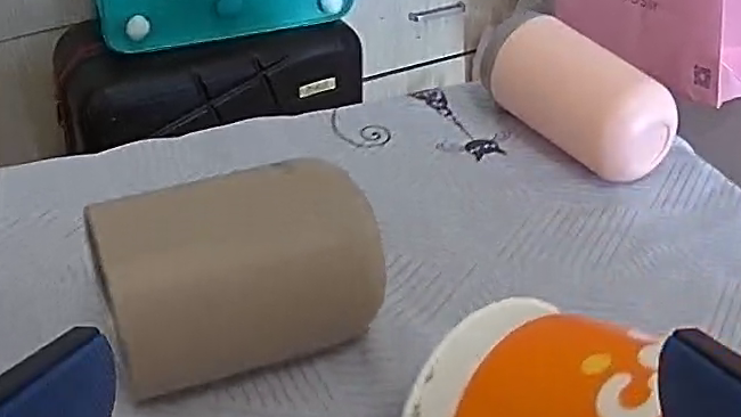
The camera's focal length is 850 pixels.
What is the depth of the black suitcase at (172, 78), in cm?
98.3
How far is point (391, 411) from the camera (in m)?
0.315
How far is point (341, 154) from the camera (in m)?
0.470
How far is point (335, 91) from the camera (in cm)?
100.9
